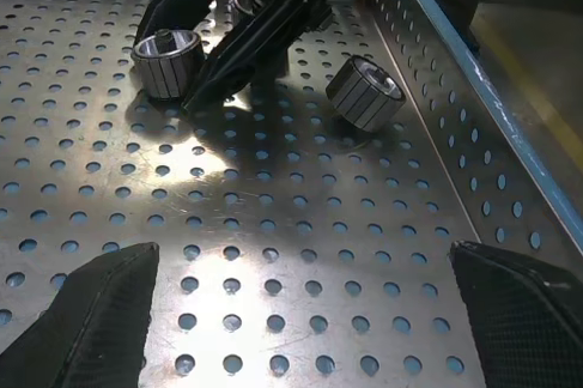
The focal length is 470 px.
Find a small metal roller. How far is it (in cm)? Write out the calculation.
Position in the image: (363, 91)
Edges: (339, 72), (391, 117)
Apparent size = sqrt((391 - 339)^2 + (117 - 72)^2) = 69 px
True size ≈ 3.4 cm
Depth = focal length * true size / apparent size = 470 * 3.4 / 69 = 23.2 cm
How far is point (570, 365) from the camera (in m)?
0.07
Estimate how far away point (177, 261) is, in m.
0.17
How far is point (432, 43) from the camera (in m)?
0.26
